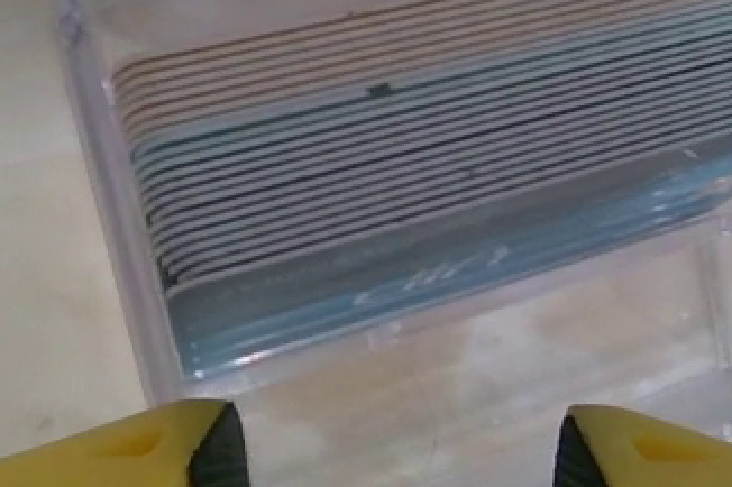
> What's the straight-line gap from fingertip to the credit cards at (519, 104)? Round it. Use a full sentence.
The separation between the fingertips and the credit cards at (519, 104) measures 0.04 m.
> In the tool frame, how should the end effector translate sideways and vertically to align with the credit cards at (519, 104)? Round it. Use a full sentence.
The sideways and vertical offset from the gripper's axis to the credit cards at (519, 104) is 0.01 m right and 0.03 m up.
